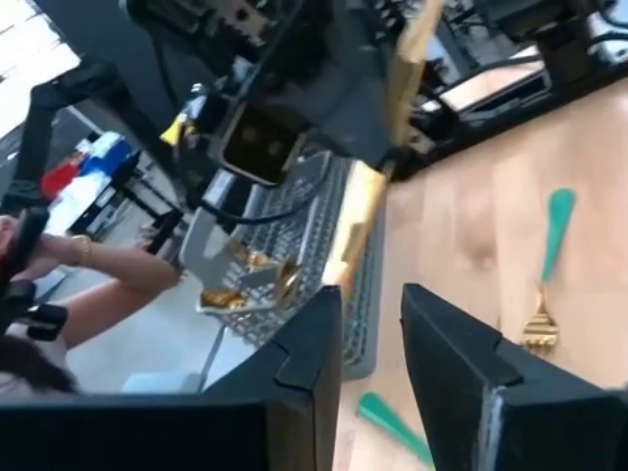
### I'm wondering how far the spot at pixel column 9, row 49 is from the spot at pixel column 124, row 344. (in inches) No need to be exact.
112 inches.

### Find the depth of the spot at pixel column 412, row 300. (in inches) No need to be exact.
4 inches.

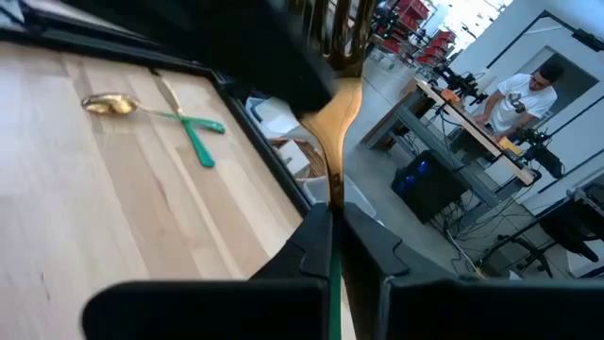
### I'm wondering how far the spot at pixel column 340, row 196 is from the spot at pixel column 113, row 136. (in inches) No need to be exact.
15 inches.

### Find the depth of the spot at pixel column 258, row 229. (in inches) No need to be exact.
16 inches.

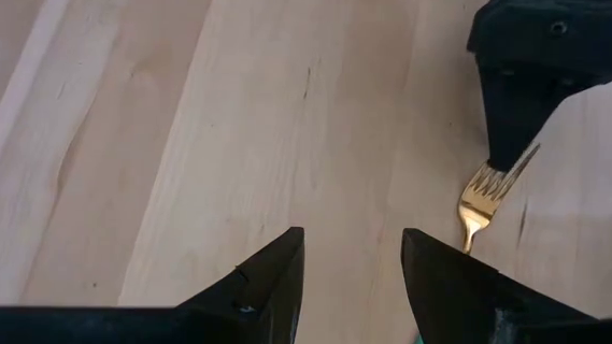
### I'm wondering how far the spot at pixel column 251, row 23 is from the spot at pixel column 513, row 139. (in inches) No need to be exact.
7 inches.

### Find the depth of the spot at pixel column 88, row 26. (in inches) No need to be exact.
9 inches.

